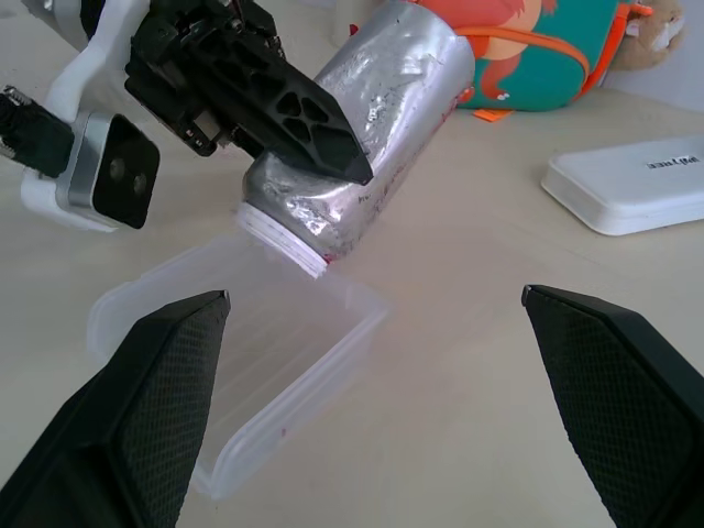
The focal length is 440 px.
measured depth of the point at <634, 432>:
65 millimeters
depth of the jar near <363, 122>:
159 millimeters
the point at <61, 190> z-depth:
152 millimeters
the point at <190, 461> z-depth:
78 millimeters
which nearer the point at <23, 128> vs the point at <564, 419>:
the point at <564, 419>
